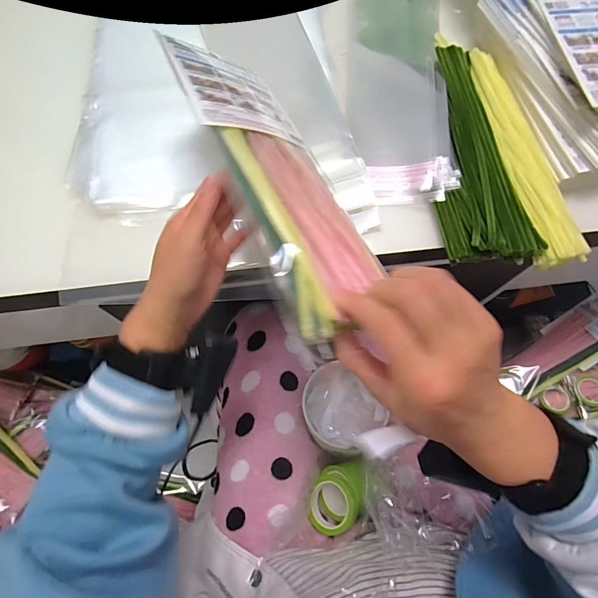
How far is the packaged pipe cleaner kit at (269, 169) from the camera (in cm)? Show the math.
Edge pixels: (173, 38), (322, 343)
True size ~ 27.3 cm
Apparent size = sqrt((322 - 173)**2 + (343 - 38)**2) = 339 px
Focal length ~ 370 px
Distance from the camera = focal length * true size / apparent size = 370 * 27.3 / 339 = 29.8 cm
